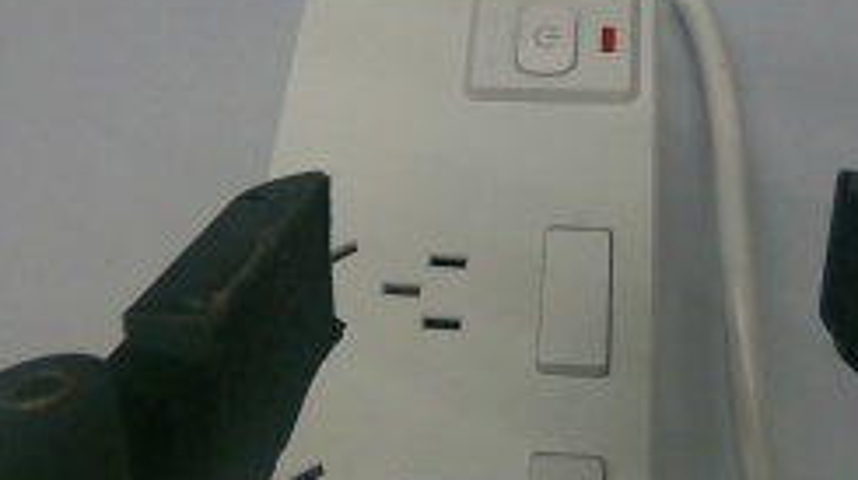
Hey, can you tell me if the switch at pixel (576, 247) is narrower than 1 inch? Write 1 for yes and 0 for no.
1
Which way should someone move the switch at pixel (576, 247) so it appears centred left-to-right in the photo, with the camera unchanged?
left
